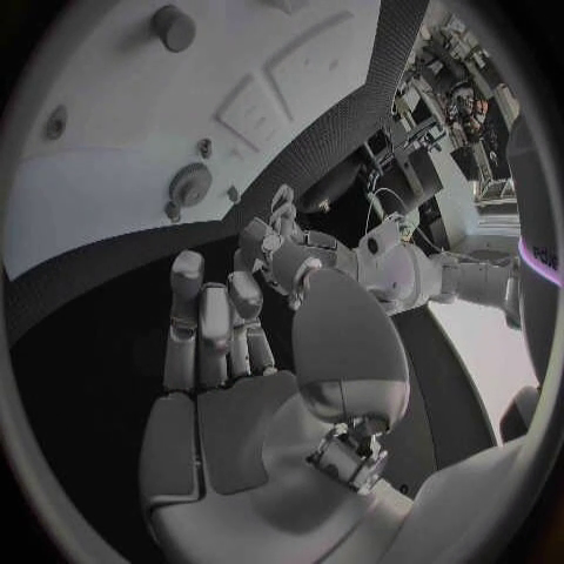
Please tell me the depth of the point at (235, 120) as seen from the camera.
138 millimeters
Where along the depth axis is the point at (395, 146), counting from the camera?
778 millimeters
Find out if the point at (320, 145) is farther than 200 millimeters from the camera
True or false?
True
Of the point at (398, 181) and the point at (260, 131), which one is farther from the camera?
The point at (398, 181)
Straight-line distance, the point at (235, 120) to the point at (149, 213)?
146 millimeters
What's the z-distance of the point at (149, 213) from the camera?
164 millimeters
How much is the distance from the point at (283, 105) to the point at (395, 146)?
1186 millimeters
